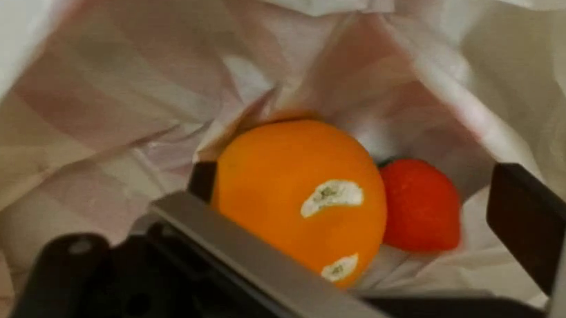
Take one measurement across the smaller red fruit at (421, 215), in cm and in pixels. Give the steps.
Physical size ≈ 4.5 cm
Endpoints: (419, 160), (424, 254)
Size in pixels = √((424 − 419)² + (254 − 160)²) = 94 px
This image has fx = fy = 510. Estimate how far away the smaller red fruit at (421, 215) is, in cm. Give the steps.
Depth = focal length × physical size ÷ size in pixels = 510 × 4.5 ÷ 94 = 24.4 cm
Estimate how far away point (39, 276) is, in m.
0.093
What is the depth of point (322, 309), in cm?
8.0
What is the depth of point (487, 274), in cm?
26.4
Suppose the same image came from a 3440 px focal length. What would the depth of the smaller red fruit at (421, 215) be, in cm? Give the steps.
Depth = focal length × physical size ÷ size in pixels = 3440 × 4.5 ÷ 94 = 164.7 cm
